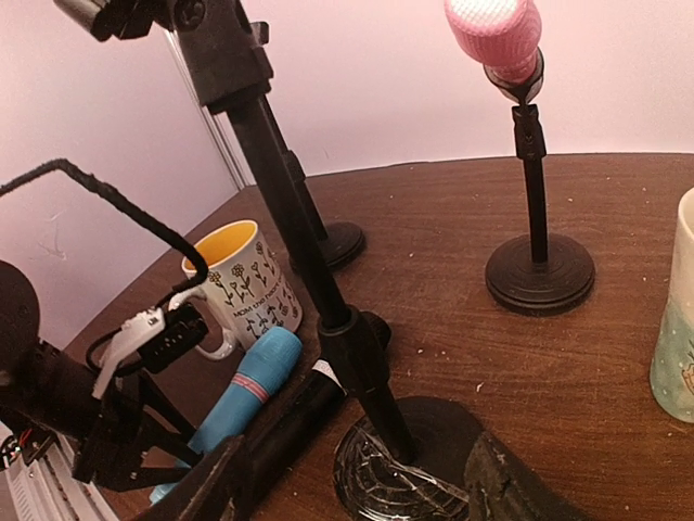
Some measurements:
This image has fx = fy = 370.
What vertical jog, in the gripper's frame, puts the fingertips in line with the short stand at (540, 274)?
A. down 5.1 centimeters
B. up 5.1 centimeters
A

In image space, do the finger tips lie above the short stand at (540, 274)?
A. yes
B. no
B

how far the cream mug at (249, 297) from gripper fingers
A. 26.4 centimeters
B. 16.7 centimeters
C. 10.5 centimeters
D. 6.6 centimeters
A

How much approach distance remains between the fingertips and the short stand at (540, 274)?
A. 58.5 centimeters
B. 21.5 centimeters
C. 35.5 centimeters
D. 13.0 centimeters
B

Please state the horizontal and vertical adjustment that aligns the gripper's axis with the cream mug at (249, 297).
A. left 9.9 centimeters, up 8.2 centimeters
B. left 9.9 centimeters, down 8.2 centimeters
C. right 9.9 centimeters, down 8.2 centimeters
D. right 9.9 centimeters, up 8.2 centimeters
B

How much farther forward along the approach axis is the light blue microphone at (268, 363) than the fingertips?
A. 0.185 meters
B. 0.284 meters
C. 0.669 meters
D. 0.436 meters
A

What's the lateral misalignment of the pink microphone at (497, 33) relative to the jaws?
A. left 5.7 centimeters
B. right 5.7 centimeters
B

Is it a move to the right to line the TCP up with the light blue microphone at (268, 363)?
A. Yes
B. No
B

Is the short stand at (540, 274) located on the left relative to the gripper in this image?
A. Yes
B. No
B

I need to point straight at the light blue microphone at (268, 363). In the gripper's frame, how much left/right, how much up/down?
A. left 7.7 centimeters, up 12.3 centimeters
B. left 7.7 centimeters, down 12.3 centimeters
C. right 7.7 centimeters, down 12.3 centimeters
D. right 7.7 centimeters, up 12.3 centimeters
B

